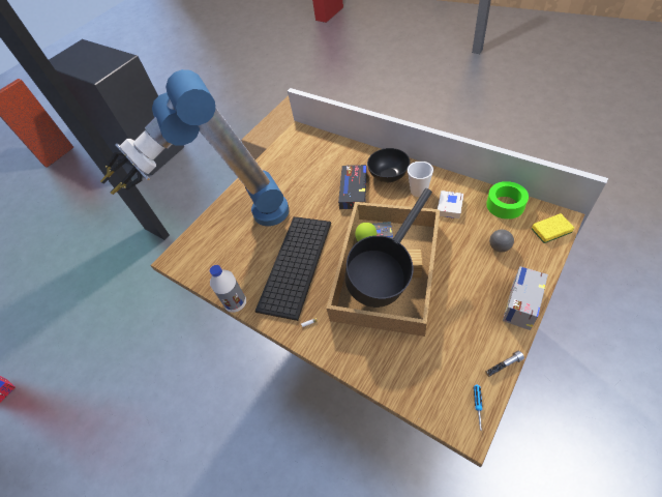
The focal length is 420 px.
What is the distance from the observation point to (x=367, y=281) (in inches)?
45.25

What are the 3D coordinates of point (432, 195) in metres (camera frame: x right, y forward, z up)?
(0.337, 1.403, 0.176)

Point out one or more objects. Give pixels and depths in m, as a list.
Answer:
- box [450, 204]: 1.336 m
- cup [419, 172]: 1.397 m

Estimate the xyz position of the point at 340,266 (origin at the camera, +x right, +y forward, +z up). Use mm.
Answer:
(28, 1189, -51)

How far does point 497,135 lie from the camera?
2.627m

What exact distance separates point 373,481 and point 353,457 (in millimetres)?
115

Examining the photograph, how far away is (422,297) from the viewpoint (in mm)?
1181

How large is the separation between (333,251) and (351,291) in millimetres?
235

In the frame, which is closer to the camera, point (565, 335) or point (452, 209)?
point (452, 209)

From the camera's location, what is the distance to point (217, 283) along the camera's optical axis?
1.126m

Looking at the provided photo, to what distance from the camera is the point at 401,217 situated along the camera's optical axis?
4.337 ft

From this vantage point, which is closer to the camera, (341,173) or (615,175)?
(341,173)

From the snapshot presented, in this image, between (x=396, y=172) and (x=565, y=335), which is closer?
(x=396, y=172)

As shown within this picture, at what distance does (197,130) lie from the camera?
1.085 meters

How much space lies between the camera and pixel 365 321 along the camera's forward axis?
1.125 m

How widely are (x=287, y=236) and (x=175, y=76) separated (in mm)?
557

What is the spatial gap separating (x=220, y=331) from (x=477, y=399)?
4.512 feet

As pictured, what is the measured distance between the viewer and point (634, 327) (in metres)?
1.815
